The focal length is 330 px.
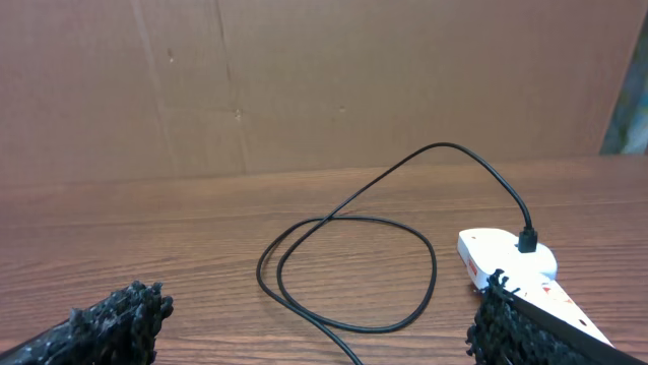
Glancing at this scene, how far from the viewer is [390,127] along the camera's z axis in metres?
0.607

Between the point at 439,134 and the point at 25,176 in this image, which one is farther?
the point at 25,176

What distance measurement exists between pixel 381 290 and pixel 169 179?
0.497 m

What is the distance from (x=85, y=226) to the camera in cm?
51.6

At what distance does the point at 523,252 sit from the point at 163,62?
602mm

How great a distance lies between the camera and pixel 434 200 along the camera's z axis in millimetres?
505

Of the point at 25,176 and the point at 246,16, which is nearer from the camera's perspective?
the point at 246,16

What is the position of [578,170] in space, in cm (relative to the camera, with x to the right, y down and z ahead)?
(43.3, -2.1, 55.9)

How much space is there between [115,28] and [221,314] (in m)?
0.514

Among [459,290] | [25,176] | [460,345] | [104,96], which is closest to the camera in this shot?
[460,345]

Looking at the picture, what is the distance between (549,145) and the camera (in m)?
0.611

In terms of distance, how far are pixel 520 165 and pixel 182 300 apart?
58.7 cm

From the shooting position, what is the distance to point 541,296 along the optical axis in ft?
0.846

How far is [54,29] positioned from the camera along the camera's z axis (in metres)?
0.551

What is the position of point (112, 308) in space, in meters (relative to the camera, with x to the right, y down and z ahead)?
(-0.047, 0.028, 0.073)

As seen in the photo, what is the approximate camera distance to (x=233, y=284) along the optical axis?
1.227 feet

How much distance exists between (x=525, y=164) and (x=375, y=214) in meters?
0.324

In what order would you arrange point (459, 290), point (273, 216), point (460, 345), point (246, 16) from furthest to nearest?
point (246, 16) > point (273, 216) > point (459, 290) > point (460, 345)

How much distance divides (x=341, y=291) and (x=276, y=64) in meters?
0.398

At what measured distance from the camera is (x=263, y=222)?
486 mm

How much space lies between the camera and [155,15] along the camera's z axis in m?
0.539

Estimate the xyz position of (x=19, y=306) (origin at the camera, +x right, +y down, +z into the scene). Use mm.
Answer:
(-341, 139, 364)

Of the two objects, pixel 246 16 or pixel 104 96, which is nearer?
pixel 246 16
